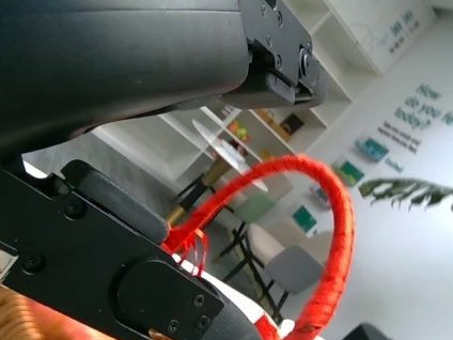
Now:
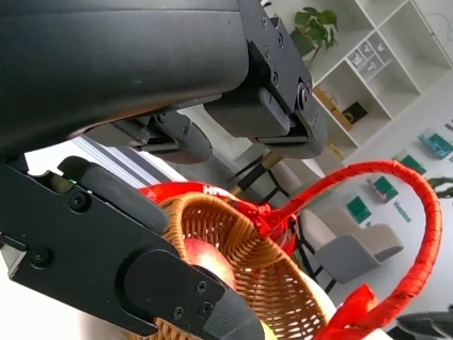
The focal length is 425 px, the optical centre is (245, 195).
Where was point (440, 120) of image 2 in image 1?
[373, 124]
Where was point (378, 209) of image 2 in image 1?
[323, 216]
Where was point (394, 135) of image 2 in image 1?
[332, 142]
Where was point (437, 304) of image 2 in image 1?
[389, 305]
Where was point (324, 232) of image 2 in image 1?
[271, 245]
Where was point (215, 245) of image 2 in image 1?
hidden
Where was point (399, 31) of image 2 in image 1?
[325, 43]
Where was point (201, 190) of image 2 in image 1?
hidden
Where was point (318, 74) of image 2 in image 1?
hidden
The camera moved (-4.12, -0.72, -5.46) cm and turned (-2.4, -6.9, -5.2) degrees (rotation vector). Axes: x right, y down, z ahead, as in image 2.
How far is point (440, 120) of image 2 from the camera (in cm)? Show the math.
Match in image 1: (373, 124)
Lens distortion: small
Corrected for the turn = (373, 124) rotated by (2.4, 6.9, 5.2) degrees = (440, 117)
Disparity in y = 117 - 120 = -3 px, too small to triangulate
Depth ~ 345.3 cm
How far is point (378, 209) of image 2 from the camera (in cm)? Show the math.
Match in image 1: (323, 216)
Lens distortion: small
Corrected for the turn = (323, 216) rotated by (2.4, 6.9, 5.2) degrees = (376, 208)
Disparity in x = 376 - 378 = -2 px, too small to triangulate
Depth ~ 342.4 cm
